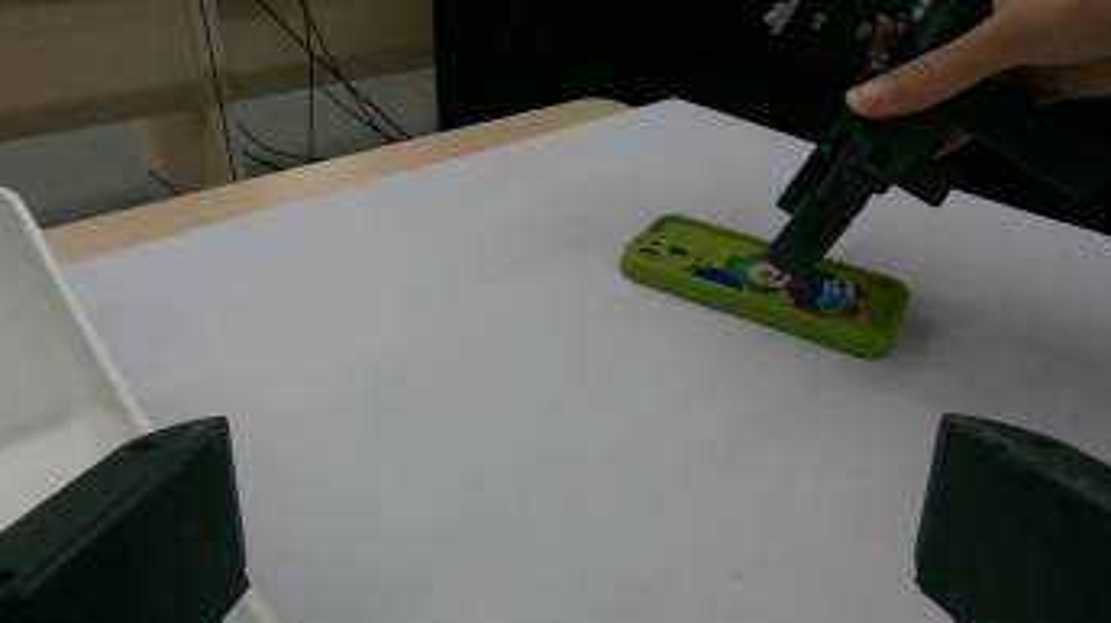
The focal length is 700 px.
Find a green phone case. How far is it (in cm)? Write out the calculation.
Location: (838, 308)
Edge pixels: (629, 243), (899, 324)
Apparent size = sqrt((899 - 629)^2 + (324 - 243)^2) = 282 px
Real size ≈ 15.1 cm
Distance = focal length * real size / apparent size = 700 * 15.1 / 282 = 37.5 cm
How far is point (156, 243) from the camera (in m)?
0.400
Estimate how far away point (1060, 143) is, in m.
0.309
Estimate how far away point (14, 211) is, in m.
0.224
